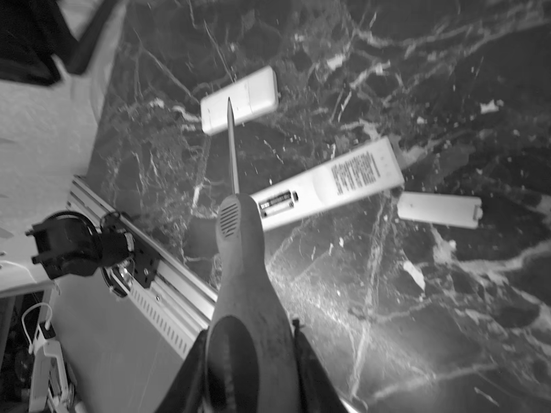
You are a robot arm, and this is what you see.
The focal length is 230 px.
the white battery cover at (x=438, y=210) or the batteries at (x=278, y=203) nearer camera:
The white battery cover
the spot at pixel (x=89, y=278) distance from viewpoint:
517 millimeters
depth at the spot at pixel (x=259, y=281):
86 millimeters
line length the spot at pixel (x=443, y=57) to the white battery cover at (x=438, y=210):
143 millimeters
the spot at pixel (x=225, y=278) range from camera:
88 millimeters
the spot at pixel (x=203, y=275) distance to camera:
368 millimeters
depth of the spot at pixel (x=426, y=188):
253 millimeters
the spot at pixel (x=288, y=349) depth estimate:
73 millimeters
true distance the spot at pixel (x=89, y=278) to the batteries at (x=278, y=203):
532 millimeters
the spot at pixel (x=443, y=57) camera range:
254 millimeters
